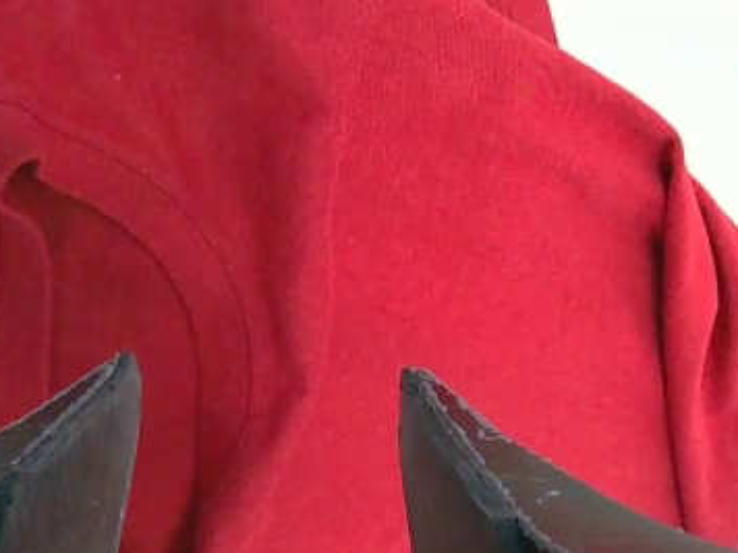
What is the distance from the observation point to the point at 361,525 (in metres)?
0.349

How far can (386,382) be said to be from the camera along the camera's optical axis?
0.338 m

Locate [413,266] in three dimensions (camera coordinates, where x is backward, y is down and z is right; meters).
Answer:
(-0.326, -0.004, 0.017)

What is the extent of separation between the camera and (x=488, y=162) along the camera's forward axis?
12.65 inches

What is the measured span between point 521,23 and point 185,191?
5.97 inches

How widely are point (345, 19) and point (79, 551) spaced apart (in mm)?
199

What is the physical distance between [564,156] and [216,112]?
150mm

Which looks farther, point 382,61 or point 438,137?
point 438,137

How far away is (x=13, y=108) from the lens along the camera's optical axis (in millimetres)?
212

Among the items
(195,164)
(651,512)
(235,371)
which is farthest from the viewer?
(651,512)

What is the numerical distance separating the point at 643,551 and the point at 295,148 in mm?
210

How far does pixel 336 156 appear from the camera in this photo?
10.63 inches

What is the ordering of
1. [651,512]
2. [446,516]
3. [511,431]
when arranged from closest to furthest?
[446,516]
[511,431]
[651,512]

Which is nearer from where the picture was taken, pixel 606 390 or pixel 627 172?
pixel 627 172

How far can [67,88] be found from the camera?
23.7 centimetres

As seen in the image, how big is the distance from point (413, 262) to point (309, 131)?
0.083 metres

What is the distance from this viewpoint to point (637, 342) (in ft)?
1.347

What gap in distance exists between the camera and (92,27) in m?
0.237

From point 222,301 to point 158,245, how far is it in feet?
0.100

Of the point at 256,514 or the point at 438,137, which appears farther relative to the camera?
the point at 438,137

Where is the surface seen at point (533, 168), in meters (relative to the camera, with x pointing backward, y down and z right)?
(-0.333, -0.043, 0.065)

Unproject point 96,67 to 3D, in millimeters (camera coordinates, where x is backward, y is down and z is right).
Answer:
(-241, -64, -83)

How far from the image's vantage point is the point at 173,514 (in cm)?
29.6
